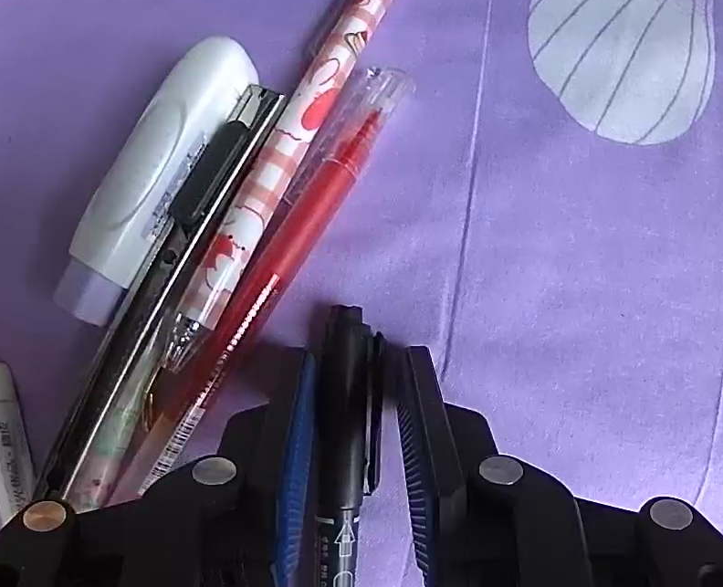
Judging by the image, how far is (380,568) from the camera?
0.405 ft

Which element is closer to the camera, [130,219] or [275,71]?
[130,219]

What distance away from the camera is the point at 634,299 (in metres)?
0.130

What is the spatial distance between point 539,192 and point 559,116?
2.4 cm

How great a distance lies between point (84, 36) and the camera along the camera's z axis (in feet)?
0.520

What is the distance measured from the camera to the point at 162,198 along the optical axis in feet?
0.408

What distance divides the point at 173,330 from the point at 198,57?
0.217 ft

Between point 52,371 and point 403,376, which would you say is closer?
point 403,376

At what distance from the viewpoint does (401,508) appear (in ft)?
0.412

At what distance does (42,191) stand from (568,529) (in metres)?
0.160

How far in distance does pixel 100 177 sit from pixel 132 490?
87 mm

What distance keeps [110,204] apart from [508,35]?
4.65 inches

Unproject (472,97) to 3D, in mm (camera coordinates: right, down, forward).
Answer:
(30, -53, 144)

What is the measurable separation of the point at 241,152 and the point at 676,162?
4.61 inches

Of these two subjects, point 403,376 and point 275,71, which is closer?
point 403,376

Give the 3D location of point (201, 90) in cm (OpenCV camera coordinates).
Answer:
(-3.9, -4.8, 12.5)

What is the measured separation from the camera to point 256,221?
0.128 metres

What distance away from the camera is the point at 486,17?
14.9 cm

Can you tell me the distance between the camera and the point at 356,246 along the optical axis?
13.8cm

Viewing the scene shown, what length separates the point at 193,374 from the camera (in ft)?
0.413

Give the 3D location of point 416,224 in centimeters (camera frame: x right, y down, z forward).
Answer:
(1.4, -1.7, 13.8)
